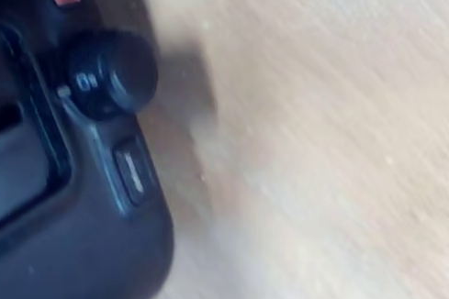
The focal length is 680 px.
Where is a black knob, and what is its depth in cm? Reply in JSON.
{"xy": [109, 53], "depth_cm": 26.6}
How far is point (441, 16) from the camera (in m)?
0.258
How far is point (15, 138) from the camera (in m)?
0.250
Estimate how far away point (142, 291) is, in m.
0.303
